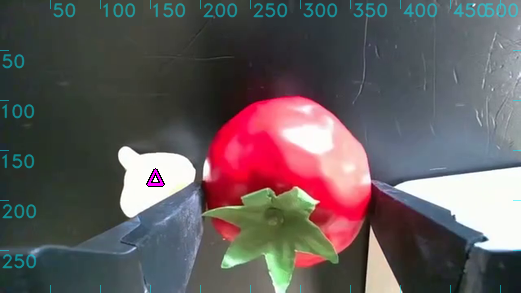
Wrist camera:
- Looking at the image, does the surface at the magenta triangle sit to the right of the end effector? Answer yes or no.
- no
